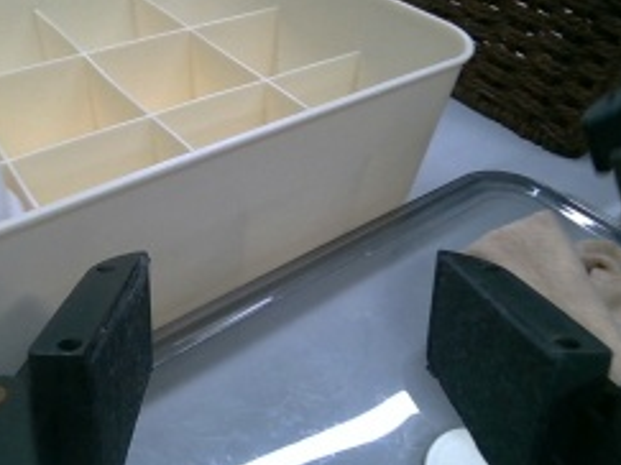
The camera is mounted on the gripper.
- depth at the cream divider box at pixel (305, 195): 20.1 centimetres
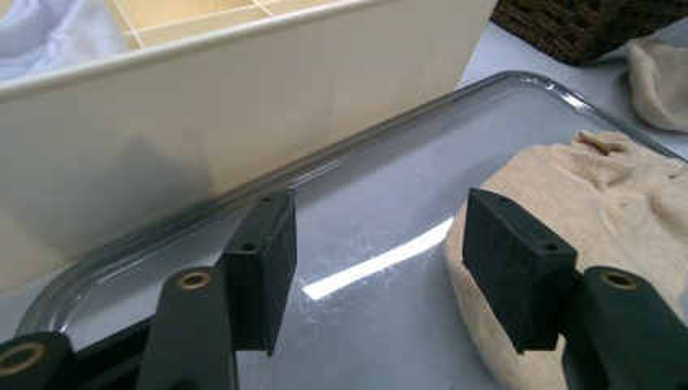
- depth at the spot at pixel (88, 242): 12.6 centimetres
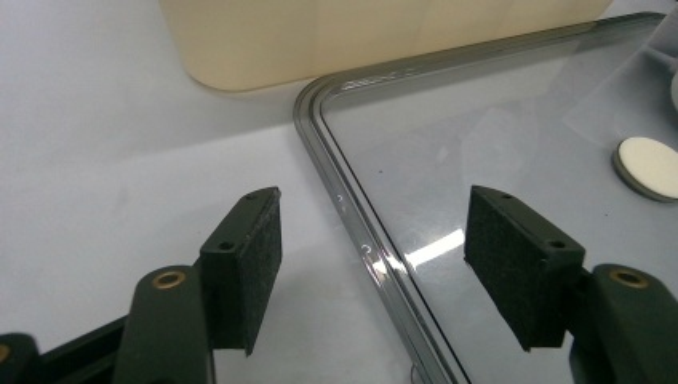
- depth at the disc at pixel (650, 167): 15.8 centimetres
